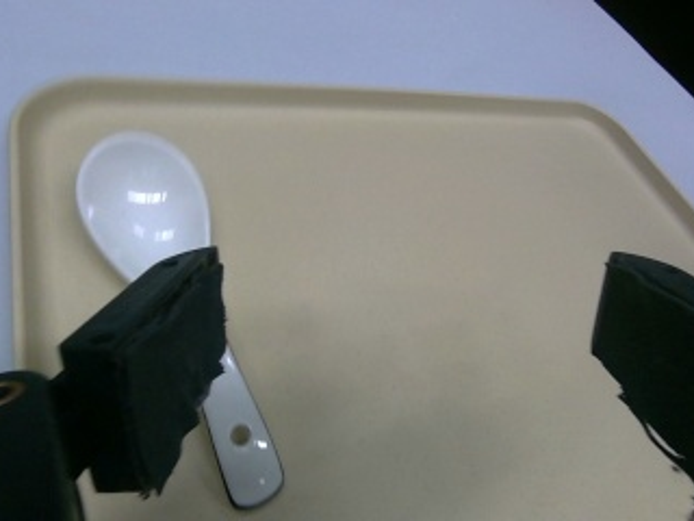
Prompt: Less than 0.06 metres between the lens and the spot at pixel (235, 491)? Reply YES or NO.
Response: NO

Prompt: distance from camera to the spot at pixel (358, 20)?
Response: 0.341 metres

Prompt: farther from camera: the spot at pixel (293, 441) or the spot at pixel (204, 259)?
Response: the spot at pixel (293, 441)

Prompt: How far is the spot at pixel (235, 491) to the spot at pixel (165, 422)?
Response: 0.085 metres

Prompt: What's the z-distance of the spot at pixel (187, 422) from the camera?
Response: 0.078 metres

